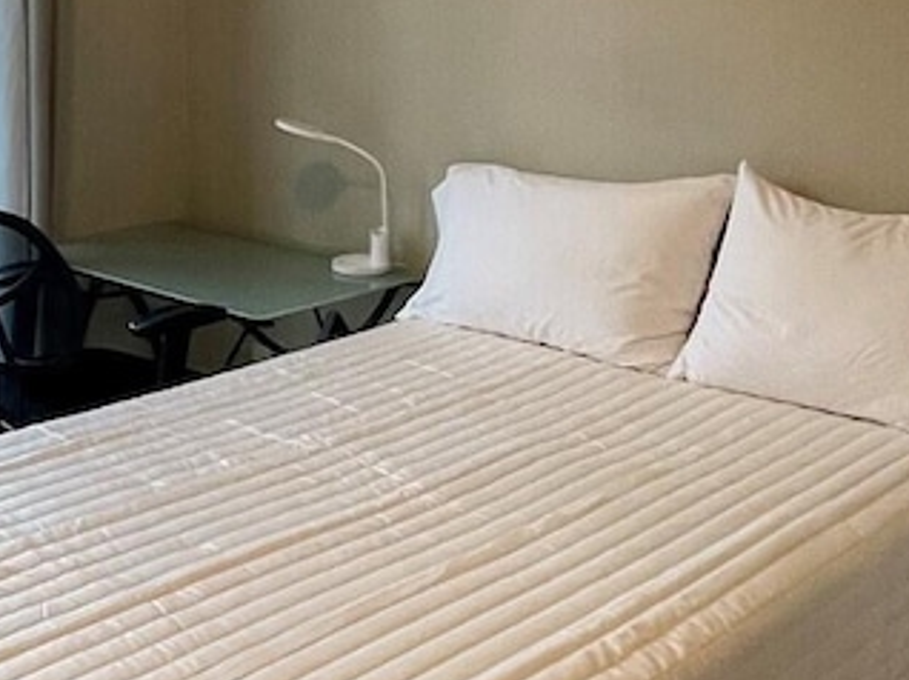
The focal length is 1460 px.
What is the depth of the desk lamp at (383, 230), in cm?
341.0
